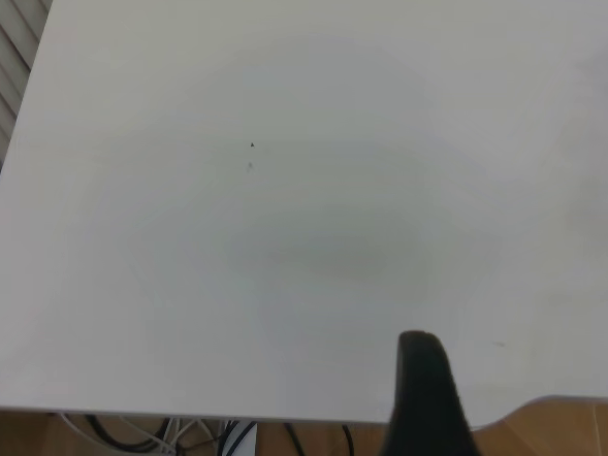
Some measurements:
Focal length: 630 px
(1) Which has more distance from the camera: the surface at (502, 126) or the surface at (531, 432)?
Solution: surface at (531, 432)
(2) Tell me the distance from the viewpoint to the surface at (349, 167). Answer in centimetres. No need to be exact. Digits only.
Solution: 56
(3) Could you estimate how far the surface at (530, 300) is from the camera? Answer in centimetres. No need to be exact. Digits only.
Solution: 50
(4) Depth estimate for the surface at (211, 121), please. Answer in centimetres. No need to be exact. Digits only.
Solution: 58
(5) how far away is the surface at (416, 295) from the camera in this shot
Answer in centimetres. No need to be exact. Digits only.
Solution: 51
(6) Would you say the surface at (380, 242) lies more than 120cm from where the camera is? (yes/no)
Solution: No.
